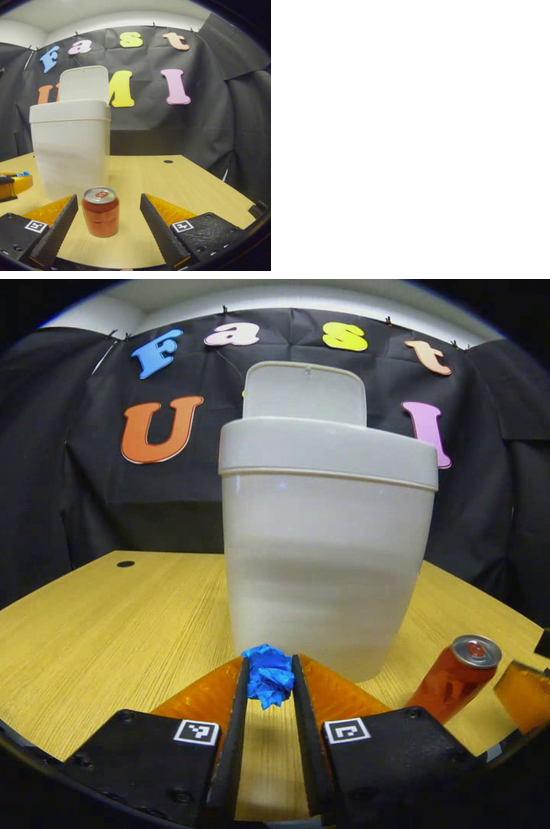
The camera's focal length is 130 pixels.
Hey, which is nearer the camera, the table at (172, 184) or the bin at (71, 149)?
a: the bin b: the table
a
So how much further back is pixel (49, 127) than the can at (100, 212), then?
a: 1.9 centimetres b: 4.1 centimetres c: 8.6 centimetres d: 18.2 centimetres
c
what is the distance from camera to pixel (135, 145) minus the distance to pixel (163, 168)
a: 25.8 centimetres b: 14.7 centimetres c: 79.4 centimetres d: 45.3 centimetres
a
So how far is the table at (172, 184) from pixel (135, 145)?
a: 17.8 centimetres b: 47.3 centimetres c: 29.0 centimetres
b
